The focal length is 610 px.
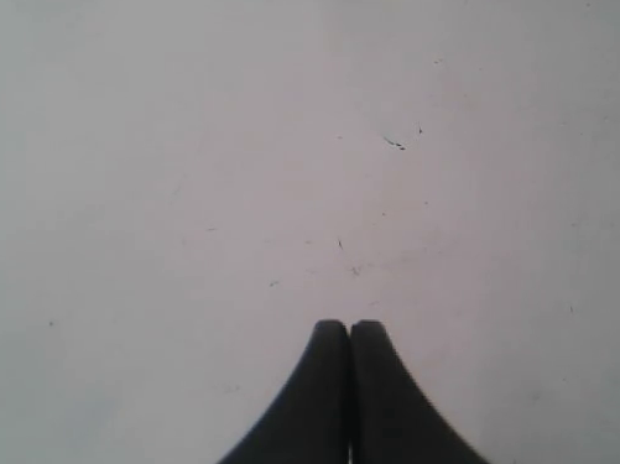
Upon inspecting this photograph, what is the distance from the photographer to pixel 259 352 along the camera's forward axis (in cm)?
24.5

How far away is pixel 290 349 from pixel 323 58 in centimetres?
20.1

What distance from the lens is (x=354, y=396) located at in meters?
0.092

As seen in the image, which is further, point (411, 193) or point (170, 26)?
point (170, 26)

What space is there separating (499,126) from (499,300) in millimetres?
110

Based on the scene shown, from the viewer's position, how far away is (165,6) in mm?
434

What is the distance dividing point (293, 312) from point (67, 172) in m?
0.156

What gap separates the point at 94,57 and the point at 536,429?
0.340m

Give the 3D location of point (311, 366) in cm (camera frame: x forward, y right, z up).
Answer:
(9.7, 0.0, -2.1)

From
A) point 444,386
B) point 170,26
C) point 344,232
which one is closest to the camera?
point 444,386

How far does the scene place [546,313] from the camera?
241mm

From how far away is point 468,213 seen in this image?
280 mm

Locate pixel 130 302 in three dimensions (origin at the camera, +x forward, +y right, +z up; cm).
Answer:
(26.8, -7.7, -3.0)

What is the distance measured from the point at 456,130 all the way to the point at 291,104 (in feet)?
0.310

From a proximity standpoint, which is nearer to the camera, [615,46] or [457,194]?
[457,194]

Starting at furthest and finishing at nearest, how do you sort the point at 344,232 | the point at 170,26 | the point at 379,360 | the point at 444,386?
1. the point at 170,26
2. the point at 344,232
3. the point at 444,386
4. the point at 379,360

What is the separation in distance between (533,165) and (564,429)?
133 millimetres

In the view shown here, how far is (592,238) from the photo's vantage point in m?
0.263

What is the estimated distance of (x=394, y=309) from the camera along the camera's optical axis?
25.0cm

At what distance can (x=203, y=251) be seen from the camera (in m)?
0.282

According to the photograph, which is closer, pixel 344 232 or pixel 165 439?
pixel 165 439

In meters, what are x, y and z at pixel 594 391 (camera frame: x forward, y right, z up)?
(0.219, 0.102, -0.057)

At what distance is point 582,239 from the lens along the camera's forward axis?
0.264 meters
